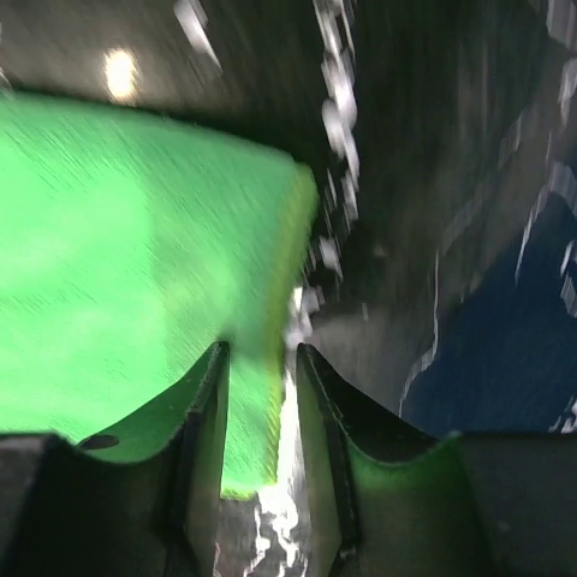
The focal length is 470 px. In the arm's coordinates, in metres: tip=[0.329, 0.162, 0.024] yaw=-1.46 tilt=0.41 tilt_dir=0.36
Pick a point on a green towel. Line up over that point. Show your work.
Green towel: pixel (71, 247)
Going straight down, the gripper lands at: (263, 342)
Gap right in the picture ~ -0.056 m
Gap up in the picture ~ 0.035 m
Picture right, in the arm's axes = (cos(yaw), sin(yaw)) = (cos(-1.46), sin(-1.46)) = (0.111, -0.994)
Picture up, in the arm's axes = (-sin(yaw), cos(yaw)) = (0.994, 0.111)
Move = gap right * picture right + gap up * picture up = -0.056 * (0.111, -0.994) + 0.035 * (0.994, 0.111) = (0.029, 0.060) m
Goal = tip + move = (0.329, 0.162) + (0.029, 0.060) = (0.358, 0.222) m
Length of the move = sqrt(0.029**2 + 0.060**2) = 0.067 m
Already lined up (within 0.02 m)? 0.067 >= 0.02, so no
